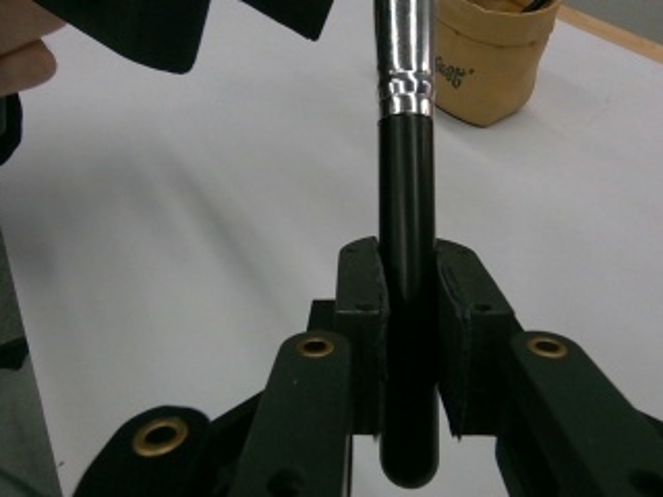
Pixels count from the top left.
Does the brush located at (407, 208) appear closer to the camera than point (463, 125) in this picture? yep
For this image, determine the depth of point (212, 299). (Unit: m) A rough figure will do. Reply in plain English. The depth is 0.22 metres.
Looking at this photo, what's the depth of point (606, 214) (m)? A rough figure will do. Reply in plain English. Around 0.25 metres.
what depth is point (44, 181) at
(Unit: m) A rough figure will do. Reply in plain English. Looks like 0.28 metres.
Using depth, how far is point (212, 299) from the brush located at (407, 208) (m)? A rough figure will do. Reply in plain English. It's about 0.16 metres.
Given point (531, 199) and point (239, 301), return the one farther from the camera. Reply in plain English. That would be point (531, 199).
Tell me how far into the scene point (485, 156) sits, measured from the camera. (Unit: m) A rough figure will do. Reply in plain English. Estimated at 0.29 metres.
